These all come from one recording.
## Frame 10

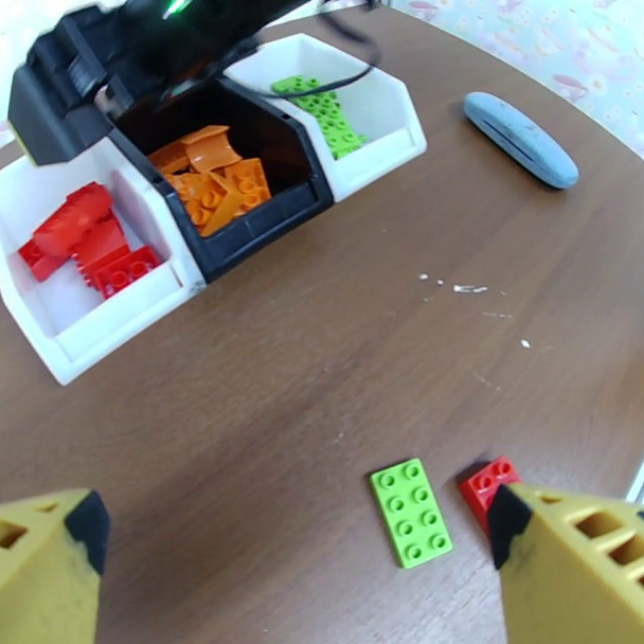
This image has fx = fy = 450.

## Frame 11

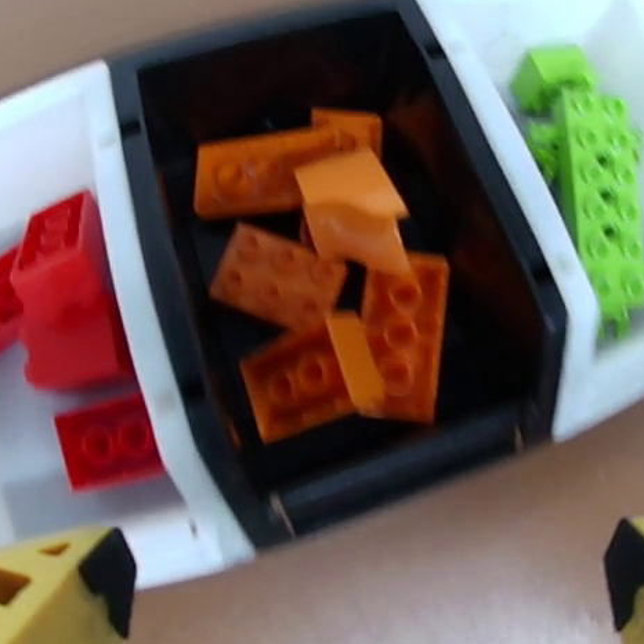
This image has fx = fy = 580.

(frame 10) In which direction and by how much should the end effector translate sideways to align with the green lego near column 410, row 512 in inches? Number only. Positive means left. -2.8
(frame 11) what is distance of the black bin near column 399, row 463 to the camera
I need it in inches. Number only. 7.5
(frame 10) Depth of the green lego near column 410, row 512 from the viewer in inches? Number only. 9.2
